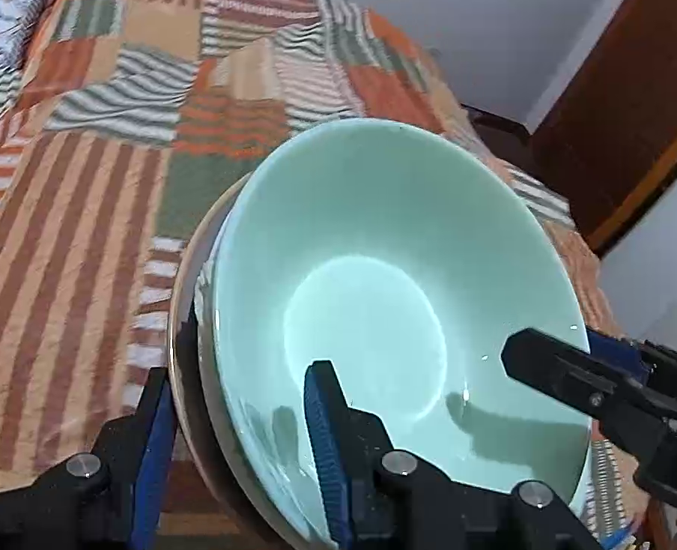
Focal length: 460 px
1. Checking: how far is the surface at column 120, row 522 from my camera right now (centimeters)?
6.2 centimeters.
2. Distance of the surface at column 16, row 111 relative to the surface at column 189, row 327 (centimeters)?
About 44.4 centimeters apart.
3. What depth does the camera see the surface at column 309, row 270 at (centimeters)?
About 16.0 centimeters from the camera.
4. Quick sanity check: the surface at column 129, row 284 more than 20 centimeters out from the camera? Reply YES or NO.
YES
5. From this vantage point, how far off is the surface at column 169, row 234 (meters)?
The surface at column 169, row 234 sits about 0.314 meters away.
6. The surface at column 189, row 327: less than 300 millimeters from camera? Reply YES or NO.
YES
